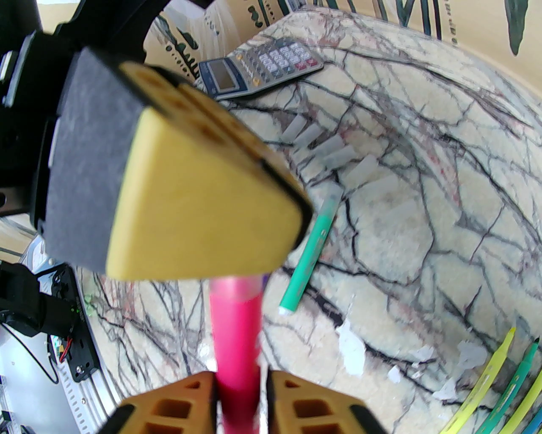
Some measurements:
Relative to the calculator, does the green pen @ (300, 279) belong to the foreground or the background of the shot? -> the foreground
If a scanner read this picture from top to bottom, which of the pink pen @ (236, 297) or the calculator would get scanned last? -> the pink pen
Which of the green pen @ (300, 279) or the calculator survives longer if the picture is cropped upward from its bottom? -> the calculator
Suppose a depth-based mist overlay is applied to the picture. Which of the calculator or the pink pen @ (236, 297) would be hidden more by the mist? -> the calculator
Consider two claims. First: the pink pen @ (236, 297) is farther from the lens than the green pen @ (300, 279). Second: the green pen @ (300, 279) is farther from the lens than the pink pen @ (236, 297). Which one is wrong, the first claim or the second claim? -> the first claim
